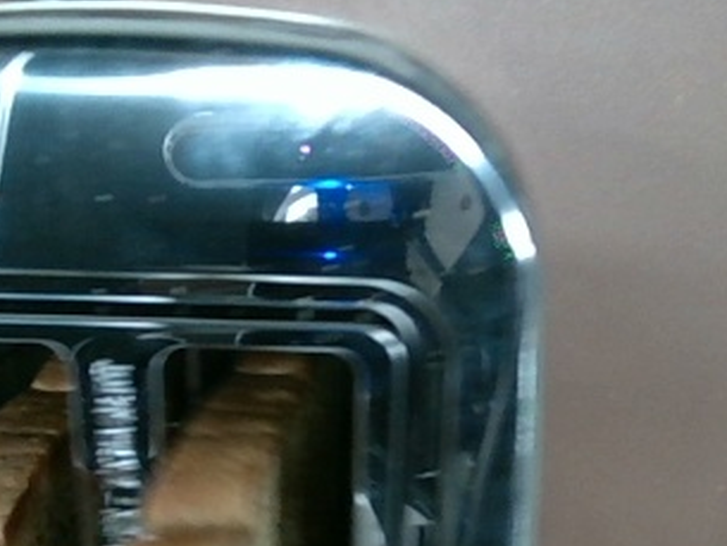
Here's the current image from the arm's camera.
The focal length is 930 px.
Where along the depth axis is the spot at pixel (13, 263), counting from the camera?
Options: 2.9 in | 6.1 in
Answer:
6.1 in
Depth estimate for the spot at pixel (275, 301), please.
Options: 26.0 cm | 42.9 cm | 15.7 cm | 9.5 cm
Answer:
15.7 cm
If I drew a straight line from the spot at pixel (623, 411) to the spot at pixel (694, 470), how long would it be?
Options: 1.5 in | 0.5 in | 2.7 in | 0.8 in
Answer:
1.5 in
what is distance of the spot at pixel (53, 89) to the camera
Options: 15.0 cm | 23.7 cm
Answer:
15.0 cm
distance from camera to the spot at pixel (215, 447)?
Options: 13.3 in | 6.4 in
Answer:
6.4 in
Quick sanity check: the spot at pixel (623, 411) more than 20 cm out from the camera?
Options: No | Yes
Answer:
Yes
